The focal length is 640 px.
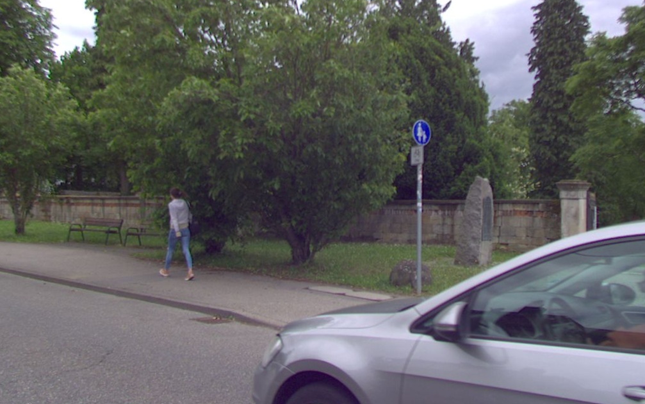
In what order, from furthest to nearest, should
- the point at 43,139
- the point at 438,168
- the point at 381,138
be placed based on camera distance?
the point at 43,139 → the point at 438,168 → the point at 381,138

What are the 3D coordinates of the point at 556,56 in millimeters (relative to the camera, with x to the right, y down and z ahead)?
(19048, -11544, 51411)

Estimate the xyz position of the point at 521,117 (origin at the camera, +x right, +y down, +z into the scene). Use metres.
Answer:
(20.65, -8.57, 65.73)

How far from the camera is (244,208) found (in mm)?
13940

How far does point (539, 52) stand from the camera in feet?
172

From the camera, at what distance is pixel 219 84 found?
1177 cm

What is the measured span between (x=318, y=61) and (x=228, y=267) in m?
5.31

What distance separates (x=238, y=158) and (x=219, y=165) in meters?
1.46

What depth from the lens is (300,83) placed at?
11.6 m

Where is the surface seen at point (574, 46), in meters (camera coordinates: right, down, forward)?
(21.02, -12.60, 52.60)

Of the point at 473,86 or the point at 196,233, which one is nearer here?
the point at 196,233

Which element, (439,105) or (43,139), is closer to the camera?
(439,105)

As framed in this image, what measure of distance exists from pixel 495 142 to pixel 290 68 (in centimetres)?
1070

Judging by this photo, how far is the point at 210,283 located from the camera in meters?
13.0

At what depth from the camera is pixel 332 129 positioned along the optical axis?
1164 cm

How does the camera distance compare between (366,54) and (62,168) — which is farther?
(62,168)

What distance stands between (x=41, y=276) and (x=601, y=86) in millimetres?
35887

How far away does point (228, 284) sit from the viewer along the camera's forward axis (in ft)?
41.9

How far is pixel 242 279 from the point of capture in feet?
43.9

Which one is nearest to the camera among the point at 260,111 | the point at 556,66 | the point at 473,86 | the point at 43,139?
the point at 260,111

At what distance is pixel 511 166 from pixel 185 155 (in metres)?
11.6

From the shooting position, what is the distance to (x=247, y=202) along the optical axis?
13.0 m

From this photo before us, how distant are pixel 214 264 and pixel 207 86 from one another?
4.47 meters
